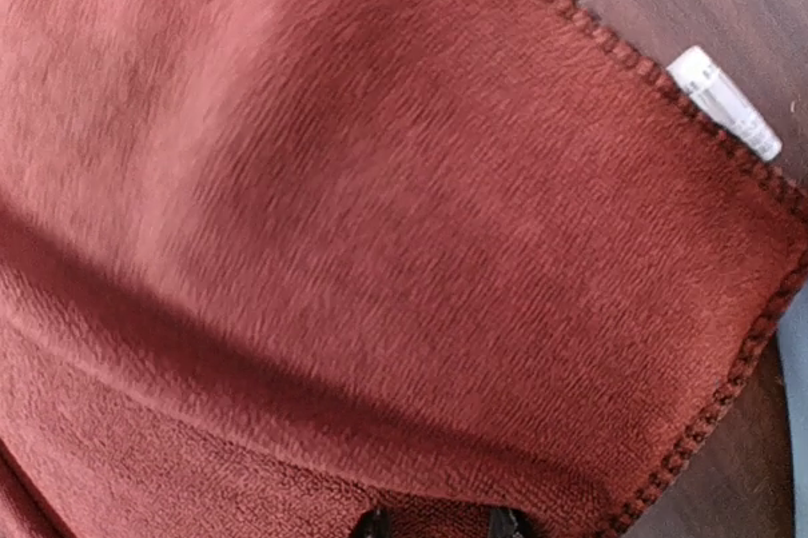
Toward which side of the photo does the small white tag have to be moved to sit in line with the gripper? left
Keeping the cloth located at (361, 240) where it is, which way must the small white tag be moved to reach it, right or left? left
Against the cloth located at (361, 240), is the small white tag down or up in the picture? up
